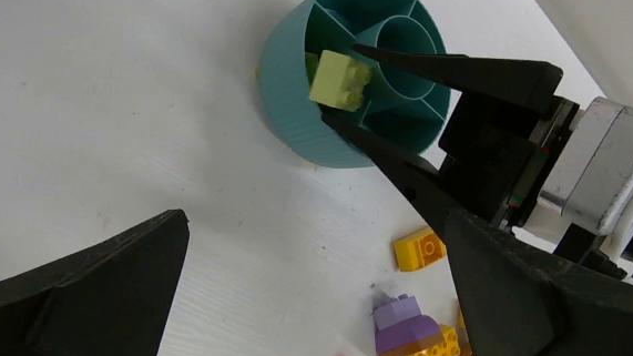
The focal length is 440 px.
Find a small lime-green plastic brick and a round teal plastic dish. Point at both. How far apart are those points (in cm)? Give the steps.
Small lime-green plastic brick: pixel (340, 81), depth ≈ 26.6 cm
Round teal plastic dish: pixel (365, 7), depth ≈ 37.9 cm
Offset in the image plane ≈ 9.2 cm
Depth offset = 37.9 - 26.6 = 11.3 cm
Total distance = sqrt(offset in the image plane^2 + depth offset^2) = sqrt(9.2^2 + 11.3^2) = 14.6 cm
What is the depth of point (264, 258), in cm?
36.6
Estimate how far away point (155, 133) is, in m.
0.322
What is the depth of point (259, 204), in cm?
36.6
